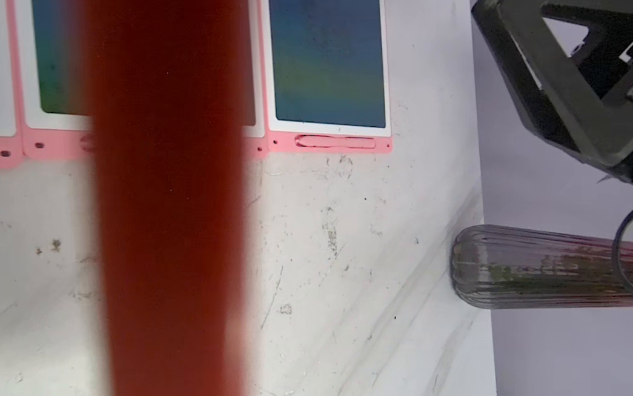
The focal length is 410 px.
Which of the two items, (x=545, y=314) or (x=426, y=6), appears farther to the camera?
(x=545, y=314)

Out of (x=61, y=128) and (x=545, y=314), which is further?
(x=545, y=314)

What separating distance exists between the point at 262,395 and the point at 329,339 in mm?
92

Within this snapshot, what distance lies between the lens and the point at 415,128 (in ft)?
1.757

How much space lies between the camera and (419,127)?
542mm

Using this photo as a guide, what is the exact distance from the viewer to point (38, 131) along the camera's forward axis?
0.671 feet

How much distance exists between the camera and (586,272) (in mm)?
532

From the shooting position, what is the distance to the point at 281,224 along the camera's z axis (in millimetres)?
356

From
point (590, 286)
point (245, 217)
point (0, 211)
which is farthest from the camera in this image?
point (590, 286)

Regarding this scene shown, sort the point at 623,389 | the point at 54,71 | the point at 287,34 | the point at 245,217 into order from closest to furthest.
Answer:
the point at 54,71 < the point at 245,217 < the point at 287,34 < the point at 623,389

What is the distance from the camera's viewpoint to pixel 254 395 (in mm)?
321

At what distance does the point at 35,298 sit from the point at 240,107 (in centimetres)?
19.7

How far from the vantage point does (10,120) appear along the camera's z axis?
194 millimetres

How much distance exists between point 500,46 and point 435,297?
37.1 centimetres

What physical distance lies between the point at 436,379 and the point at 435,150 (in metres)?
0.269

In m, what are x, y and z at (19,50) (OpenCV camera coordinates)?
(-0.165, -0.079, 0.200)

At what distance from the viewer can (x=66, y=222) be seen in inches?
8.52

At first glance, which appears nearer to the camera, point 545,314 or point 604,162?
point 604,162

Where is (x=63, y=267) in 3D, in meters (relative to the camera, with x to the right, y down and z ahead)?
(-0.149, 0.039, 0.213)

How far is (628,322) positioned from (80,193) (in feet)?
2.332

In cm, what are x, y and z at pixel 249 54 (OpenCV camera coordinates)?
(-5.6, -10.8, 33.3)

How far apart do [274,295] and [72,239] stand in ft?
0.577

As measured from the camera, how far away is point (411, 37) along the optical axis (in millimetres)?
537
